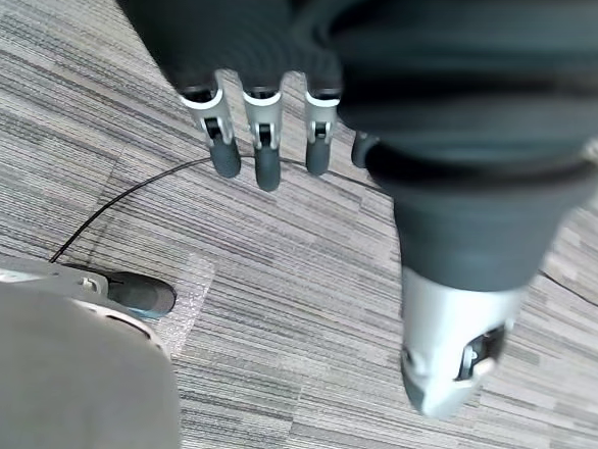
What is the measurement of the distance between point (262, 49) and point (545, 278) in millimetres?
1136

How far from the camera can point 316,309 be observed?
0.65 m

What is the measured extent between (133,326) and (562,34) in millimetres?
244

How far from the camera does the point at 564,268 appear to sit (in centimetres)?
94.3

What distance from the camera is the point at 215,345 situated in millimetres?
582

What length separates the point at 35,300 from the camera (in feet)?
0.59

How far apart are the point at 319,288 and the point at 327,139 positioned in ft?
1.75

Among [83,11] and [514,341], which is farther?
[514,341]

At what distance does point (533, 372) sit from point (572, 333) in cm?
21.4

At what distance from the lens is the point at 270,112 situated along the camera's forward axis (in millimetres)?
147

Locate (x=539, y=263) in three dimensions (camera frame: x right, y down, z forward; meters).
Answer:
(0.050, 0.008, 0.064)

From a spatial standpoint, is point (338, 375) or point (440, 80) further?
point (338, 375)

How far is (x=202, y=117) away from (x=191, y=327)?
52.3 centimetres

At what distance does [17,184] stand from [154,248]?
0.23 m

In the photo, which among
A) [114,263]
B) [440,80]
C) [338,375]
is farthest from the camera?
[338,375]

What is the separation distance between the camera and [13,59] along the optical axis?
0.52 m

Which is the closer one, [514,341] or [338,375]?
[338,375]

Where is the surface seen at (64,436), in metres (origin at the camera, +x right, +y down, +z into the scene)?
(-0.097, 0.088, 0.125)

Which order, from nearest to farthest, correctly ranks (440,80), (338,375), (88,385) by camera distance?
(440,80)
(88,385)
(338,375)

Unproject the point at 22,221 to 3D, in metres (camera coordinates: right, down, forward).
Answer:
(-0.442, -0.004, 0.499)

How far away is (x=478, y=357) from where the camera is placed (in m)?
0.07

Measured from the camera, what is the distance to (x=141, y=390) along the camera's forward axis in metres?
0.17

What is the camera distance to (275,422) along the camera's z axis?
60.2 cm
